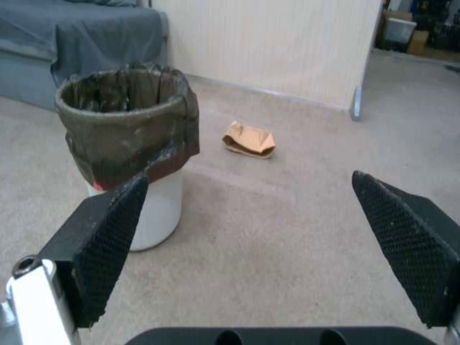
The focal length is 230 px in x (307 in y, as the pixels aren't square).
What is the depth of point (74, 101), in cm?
46.0
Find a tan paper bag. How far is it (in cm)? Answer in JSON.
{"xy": [253, 142], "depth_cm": 88.1}
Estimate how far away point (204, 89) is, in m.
1.369
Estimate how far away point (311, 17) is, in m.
1.273
